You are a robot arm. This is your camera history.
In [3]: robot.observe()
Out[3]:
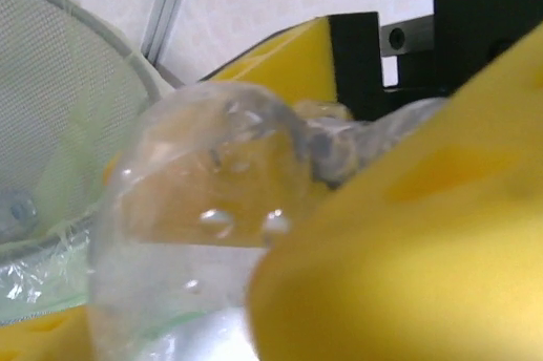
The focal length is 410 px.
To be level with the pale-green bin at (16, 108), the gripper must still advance 25.6 cm.
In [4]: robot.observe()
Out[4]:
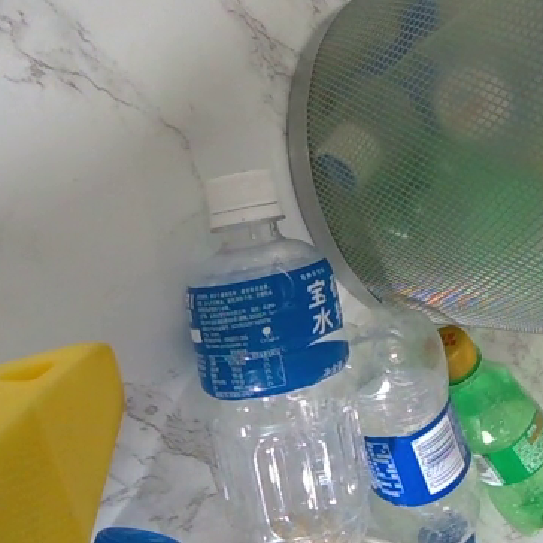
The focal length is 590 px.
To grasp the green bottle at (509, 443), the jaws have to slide right.
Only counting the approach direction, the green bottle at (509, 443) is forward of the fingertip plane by 15.4 cm.
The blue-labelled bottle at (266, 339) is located 13.4 cm from the end effector's fingertips.
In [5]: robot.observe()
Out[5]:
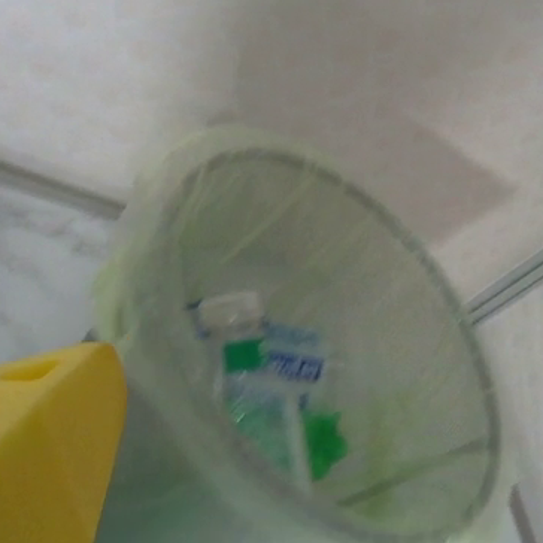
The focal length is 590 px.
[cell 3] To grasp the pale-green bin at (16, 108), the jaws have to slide left.
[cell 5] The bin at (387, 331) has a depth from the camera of 48.0 cm.
